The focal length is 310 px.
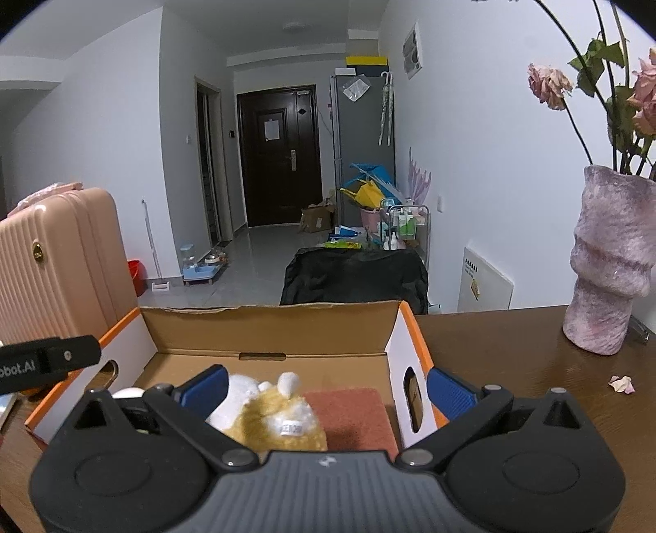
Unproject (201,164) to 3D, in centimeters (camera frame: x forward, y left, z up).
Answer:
(294.2, 141.3, 145.8)

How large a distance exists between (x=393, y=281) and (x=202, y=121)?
3225mm

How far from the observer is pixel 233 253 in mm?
3422

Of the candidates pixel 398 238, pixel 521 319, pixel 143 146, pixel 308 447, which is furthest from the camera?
pixel 143 146

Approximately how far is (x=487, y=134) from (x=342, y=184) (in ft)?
6.020

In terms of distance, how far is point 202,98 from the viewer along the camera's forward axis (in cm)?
283.0

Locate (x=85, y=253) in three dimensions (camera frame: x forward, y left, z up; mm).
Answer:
(290, 305, 53)

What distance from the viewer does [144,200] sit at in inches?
87.13

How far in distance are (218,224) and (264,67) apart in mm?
2461

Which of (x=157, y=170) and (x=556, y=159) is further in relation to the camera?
(x=157, y=170)

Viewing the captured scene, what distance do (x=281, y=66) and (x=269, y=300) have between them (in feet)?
11.578

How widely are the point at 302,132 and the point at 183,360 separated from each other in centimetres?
437.7

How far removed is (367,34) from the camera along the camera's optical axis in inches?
95.05

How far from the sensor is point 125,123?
6.177 feet

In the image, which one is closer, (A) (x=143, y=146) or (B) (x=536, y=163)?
(B) (x=536, y=163)

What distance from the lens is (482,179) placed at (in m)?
1.022

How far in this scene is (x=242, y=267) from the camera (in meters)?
2.967

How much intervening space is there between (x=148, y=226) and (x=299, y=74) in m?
3.060

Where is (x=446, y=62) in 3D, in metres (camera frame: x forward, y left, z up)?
(1.071, -0.569, 1.129)

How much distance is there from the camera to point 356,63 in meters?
2.238

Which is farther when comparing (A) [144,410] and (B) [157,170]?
(B) [157,170]

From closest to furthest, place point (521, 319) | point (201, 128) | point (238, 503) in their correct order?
point (238, 503)
point (521, 319)
point (201, 128)

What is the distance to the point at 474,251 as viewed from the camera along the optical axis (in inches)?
45.92
